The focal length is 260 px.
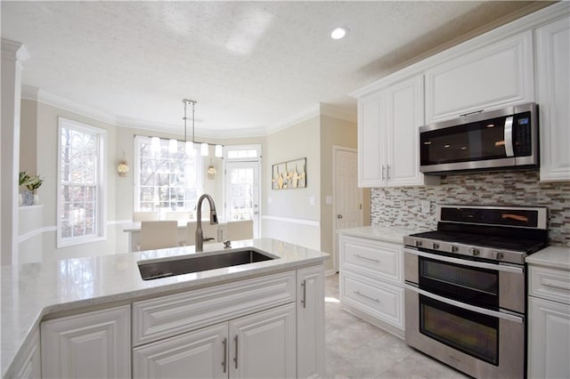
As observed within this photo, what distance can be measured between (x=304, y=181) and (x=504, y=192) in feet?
8.90

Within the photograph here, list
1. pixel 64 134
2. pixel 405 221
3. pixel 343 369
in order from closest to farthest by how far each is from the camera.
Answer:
pixel 343 369, pixel 405 221, pixel 64 134

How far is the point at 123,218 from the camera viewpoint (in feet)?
15.7

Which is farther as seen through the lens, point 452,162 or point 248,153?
point 248,153

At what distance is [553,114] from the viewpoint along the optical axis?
5.55 ft

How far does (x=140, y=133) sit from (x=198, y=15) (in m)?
3.62

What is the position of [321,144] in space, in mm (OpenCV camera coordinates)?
(564, -703, 4102)

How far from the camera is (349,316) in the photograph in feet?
9.09

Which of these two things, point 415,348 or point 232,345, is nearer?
point 232,345

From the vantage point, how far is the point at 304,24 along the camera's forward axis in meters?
2.15

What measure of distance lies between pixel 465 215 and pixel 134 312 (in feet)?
8.31

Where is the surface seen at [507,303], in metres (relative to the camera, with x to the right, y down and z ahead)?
(1.37, 0.71, 1.62)

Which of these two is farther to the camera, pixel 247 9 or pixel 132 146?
pixel 132 146

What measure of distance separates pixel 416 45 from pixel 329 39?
86cm

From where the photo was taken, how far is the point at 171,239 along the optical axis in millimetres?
3352

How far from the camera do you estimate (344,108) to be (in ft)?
13.9

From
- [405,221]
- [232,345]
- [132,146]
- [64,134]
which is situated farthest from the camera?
[132,146]

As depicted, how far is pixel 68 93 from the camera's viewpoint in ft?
12.0

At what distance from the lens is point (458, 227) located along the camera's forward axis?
2.36 m

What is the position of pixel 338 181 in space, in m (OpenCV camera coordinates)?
(0.88, -0.12, 4.30)

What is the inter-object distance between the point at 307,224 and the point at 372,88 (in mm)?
2339

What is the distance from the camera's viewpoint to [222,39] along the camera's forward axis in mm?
2350

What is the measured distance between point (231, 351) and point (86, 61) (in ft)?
10.4
